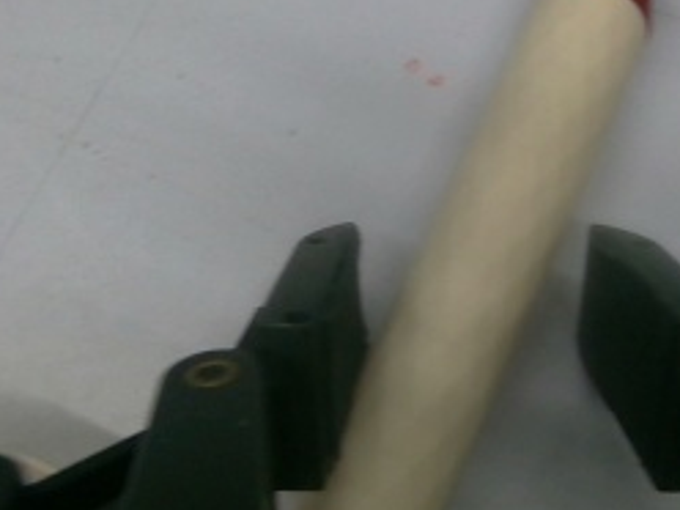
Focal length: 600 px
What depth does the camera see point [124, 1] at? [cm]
About 14.1 centimetres
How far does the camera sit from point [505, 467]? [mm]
About 101 millimetres
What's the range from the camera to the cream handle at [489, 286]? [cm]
About 8.7 centimetres
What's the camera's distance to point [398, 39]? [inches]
About 5.2 inches
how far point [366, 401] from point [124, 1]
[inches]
About 4.3 inches
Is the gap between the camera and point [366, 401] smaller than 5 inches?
Yes
